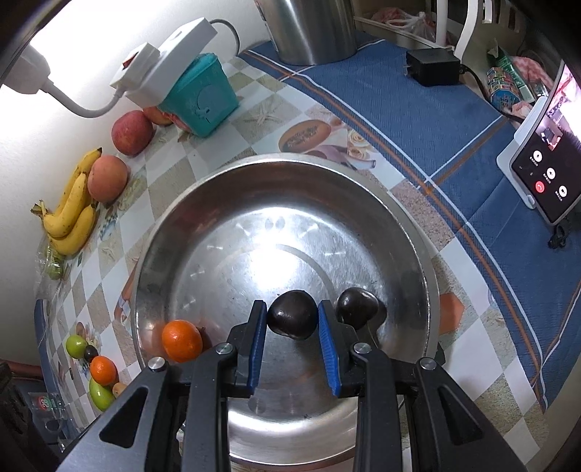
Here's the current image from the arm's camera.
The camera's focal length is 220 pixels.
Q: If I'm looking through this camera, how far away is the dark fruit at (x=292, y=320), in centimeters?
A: around 11.3 centimeters
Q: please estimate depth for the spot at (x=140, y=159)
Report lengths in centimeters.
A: around 27.0 centimeters
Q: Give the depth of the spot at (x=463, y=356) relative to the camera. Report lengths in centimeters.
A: around 11.1 centimeters
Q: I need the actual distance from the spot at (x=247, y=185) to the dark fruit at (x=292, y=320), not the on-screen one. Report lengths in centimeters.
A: around 11.1 centimeters
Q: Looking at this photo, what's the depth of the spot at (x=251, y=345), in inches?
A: around 3.2 inches
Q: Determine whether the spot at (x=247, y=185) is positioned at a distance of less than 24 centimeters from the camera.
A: yep
